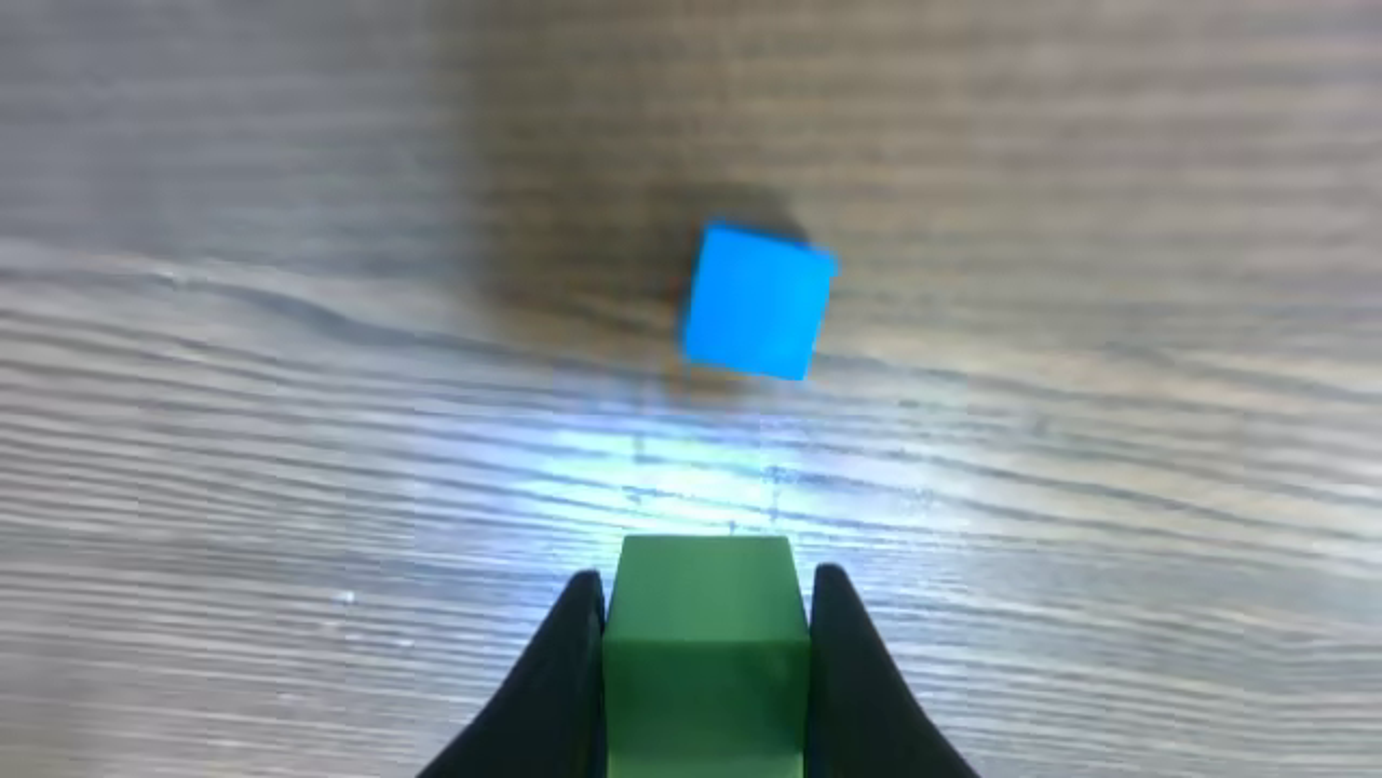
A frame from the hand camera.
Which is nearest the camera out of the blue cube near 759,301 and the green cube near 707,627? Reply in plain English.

Of the blue cube near 759,301 and the green cube near 707,627, the lower depth value goes to the green cube.

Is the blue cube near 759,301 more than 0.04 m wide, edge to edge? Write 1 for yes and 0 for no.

0

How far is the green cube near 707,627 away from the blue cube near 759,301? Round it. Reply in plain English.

The vector from the green cube near 707,627 to the blue cube near 759,301 has a length of 0.07 m.

